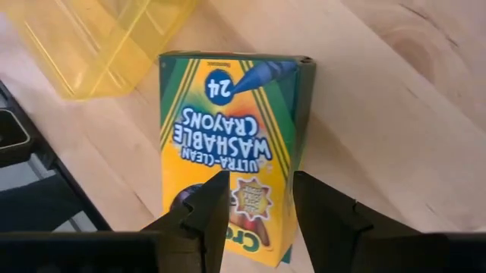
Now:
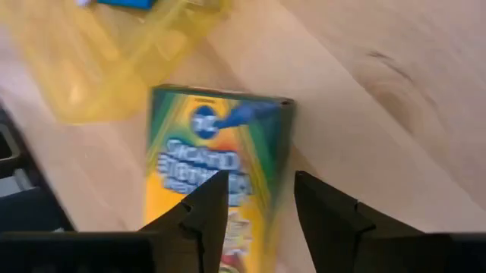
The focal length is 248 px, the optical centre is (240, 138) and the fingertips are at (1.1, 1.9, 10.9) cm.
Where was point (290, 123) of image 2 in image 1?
[312, 83]
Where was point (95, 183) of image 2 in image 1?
[108, 161]
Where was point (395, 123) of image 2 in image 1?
[414, 71]
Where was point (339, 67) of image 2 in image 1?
[352, 16]
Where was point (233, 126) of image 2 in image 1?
[249, 89]
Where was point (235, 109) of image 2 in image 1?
[251, 71]
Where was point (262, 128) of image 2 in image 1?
[280, 89]
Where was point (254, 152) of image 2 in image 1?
[272, 116]
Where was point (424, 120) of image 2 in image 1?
[445, 64]
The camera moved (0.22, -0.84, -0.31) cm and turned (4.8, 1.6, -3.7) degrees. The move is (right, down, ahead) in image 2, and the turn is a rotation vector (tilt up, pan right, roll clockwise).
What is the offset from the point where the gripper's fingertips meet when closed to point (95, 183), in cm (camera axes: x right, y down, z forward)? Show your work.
Same point in image 1: (108, 161)
Lens distortion: small
With the camera's turn undone = (108, 161) rotated by (-4.8, -1.6, 3.7) degrees = (96, 174)
Disparity in y = 174 − 183 = -9 px, too small to triangulate
Estimated depth ≈ 20.2 cm
Right of the camera ≈ -12.0 cm
Down from the camera ≈ 3.7 cm
Offset = (right, down, depth) − fingertips = (-12.0, 3.7, 20.2) − (1.1, 1.9, 10.9) = (-13.1, 1.8, 9.3) cm
Between the fingers? no
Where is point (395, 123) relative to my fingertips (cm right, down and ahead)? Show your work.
Same point in image 1: (414, 71)
Lens distortion: small
With the camera's turn undone = (414, 71) rotated by (-4.8, -1.6, 3.7) degrees = (404, 105)
Disparity in y = 105 − 123 = -18 px
Pixels from centre = 105 − 138 = -33 px
Depth = (focal length × move down − pixels from centre × move ahead) / disparity = (248 × (-0.84) − (-33) × (-0.31)) / (-18) = (-208.32 − 10.23) / (-18) = -218.55 / (-18) = 12.1 cm
Right of the camera = (x − centre x) × depth / focal length = (395 − 240) × 12.1 / 248 = 7.6 cm
Down from the camera = (y − centre y) × depth / focal length = (123 − 138) × 12.1 / 248 = -0.7 cm
Offset = (right, down, depth) − fingertips = (7.6, -0.7, 12.1) − (1.1, 1.9, 10.9) = (6.5, -2.6, 1.2) cm
Between the fingers? no
